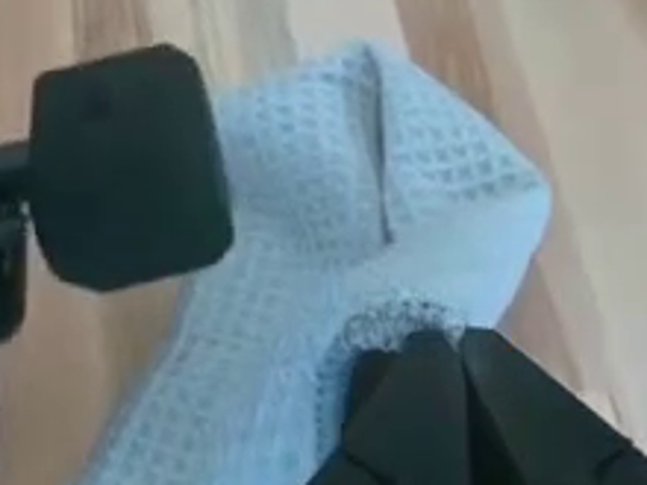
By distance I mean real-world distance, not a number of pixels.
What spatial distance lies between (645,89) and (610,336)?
0.103m

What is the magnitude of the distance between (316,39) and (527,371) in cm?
30.4

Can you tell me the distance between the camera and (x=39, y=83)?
0.223 metres

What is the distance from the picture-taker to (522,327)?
33.4 centimetres

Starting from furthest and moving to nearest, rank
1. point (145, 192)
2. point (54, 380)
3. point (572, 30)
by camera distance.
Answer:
1. point (572, 30)
2. point (54, 380)
3. point (145, 192)

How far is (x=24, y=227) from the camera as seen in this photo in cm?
21.8

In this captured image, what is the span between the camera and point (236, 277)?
326 millimetres

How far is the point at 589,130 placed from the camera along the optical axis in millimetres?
363

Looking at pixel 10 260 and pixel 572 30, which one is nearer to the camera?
pixel 10 260

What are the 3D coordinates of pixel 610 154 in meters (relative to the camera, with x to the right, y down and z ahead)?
(0.109, -0.034, 0.358)

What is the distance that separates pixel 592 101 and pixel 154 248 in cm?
22.3

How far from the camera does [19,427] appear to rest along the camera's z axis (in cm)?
32.7

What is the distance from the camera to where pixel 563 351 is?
0.330 meters

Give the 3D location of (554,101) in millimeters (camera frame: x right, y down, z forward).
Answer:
(90, -55, 368)

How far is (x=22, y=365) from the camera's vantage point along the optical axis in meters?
0.335

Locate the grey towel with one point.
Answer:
(395, 324)

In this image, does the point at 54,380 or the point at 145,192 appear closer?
the point at 145,192

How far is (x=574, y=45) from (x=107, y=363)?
21.7 centimetres
